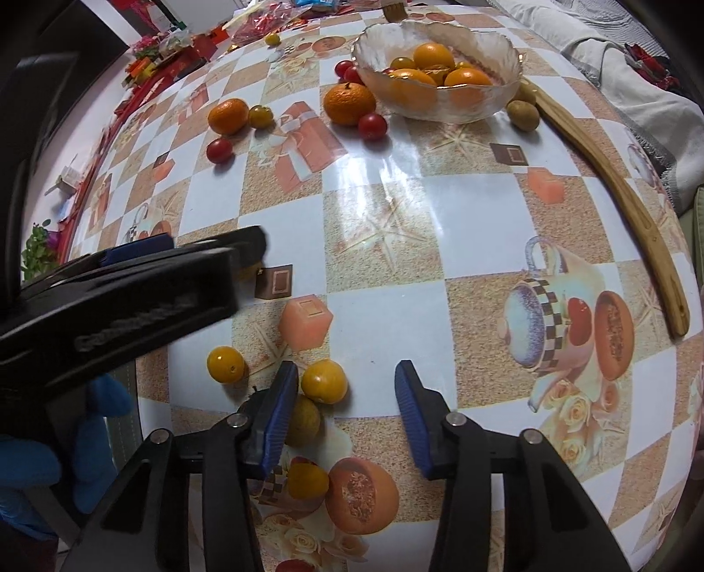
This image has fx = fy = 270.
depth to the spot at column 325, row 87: 189 mm
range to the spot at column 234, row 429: 70 mm
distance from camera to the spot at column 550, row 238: 122 mm
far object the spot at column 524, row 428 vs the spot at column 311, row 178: the spot at column 311, row 178
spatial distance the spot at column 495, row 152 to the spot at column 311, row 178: 126 mm
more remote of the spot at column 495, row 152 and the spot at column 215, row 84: the spot at column 215, row 84
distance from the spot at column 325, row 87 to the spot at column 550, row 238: 218 mm
